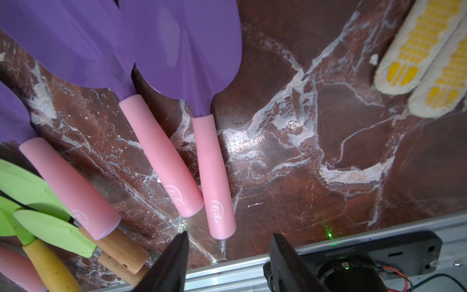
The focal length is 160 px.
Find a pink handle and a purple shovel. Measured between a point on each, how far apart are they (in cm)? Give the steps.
Pink handle: pixel (164, 158), depth ≈ 13.4 cm
Purple shovel: pixel (185, 34), depth ≈ 10.9 cm
Offset across the image ≈ 8.2 cm
Depth offset = 13.4 - 10.9 = 2.5 cm
Distance = √(offset across the image² + depth offset²) = √(8.2² + 2.5²) = 8.6 cm
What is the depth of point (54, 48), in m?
0.109
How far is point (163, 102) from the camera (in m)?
0.136
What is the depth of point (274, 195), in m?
0.174
